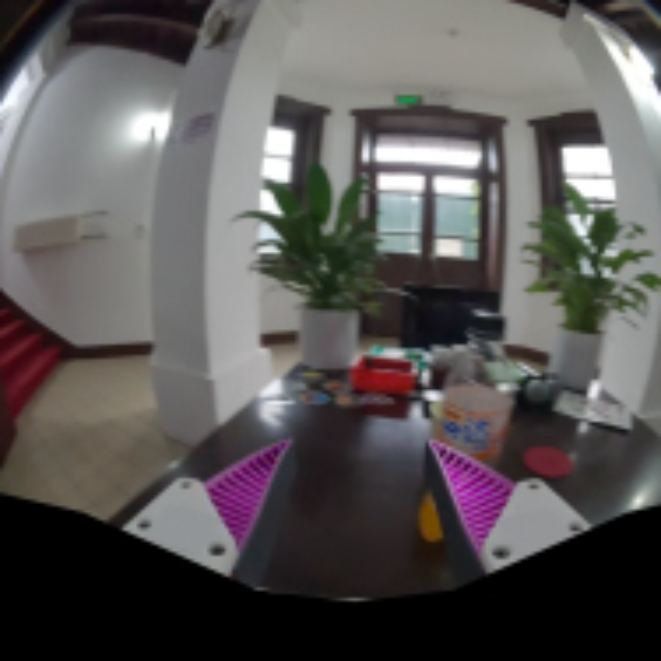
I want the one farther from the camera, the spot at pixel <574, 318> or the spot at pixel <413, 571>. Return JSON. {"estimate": "spot at pixel <574, 318>"}
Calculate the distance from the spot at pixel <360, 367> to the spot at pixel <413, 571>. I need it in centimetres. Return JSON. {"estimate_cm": 46.2}
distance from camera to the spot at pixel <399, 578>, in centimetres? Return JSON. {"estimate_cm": 21.0}
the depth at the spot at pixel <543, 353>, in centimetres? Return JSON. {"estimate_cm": 301.5}
